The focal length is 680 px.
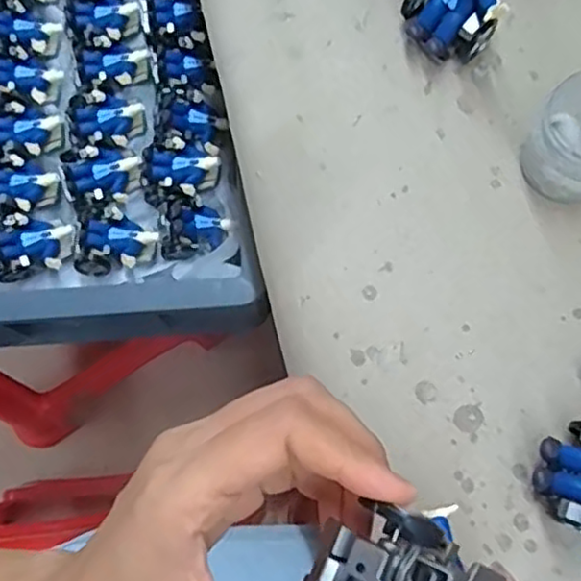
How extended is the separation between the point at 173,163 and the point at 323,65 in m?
0.20

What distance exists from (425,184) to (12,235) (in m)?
0.33

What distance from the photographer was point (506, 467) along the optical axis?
329mm

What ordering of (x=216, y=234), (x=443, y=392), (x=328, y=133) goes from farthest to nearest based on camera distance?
1. (x=216, y=234)
2. (x=328, y=133)
3. (x=443, y=392)

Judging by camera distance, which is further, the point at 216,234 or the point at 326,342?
the point at 216,234

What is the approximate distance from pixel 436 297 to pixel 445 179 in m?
0.07

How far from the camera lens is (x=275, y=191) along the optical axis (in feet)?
1.21

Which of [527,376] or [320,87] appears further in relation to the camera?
[320,87]

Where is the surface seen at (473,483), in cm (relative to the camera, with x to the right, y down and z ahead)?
(8.8, 9.3, 32.8)

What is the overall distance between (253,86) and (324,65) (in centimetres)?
4.2

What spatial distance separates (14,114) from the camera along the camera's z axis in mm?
571

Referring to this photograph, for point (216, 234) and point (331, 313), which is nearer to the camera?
point (331, 313)

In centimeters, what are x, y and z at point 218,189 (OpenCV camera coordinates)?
(-5.9, -8.3, 56.6)

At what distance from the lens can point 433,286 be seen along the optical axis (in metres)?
0.35

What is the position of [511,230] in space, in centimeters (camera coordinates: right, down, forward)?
(11.7, -3.1, 36.2)

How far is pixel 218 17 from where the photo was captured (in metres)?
0.40

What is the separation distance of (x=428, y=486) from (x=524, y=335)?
9.1 centimetres

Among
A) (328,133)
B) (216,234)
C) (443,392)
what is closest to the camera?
(443,392)

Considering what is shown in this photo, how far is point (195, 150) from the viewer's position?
0.56 metres

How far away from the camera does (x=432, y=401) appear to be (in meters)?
0.34

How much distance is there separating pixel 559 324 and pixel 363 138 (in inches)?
5.61

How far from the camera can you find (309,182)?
1.212ft

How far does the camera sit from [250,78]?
15.26 inches
